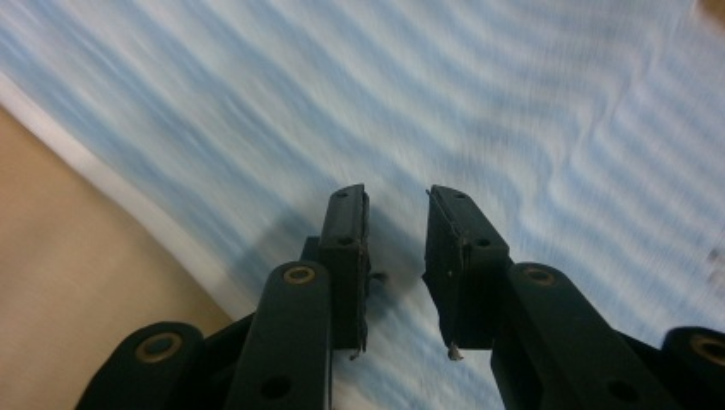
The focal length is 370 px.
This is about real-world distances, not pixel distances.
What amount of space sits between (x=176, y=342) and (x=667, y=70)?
23.6 cm

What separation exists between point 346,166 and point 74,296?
3.70 inches

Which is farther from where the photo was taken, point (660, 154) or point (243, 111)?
point (660, 154)

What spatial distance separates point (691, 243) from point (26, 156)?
0.836ft

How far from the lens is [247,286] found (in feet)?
0.393

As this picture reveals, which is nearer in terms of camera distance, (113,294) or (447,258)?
(447,258)

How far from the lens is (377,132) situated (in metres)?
0.141

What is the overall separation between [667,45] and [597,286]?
0.135 m

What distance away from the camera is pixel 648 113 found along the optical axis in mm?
172

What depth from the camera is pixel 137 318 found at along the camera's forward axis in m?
0.112

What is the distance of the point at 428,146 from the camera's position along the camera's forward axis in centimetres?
14.4

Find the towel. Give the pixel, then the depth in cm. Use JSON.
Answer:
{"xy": [513, 103], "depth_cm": 15.7}

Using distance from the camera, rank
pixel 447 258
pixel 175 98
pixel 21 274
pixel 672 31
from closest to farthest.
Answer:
pixel 447 258 < pixel 21 274 < pixel 175 98 < pixel 672 31

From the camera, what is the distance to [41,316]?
10.7 centimetres

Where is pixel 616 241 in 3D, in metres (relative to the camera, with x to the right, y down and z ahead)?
(0.106, 0.015, 0.152)

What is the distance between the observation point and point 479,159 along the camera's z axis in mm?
147

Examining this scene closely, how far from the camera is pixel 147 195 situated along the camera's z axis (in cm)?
12.0

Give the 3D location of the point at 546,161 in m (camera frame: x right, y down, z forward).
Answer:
(0.077, -0.018, 0.154)
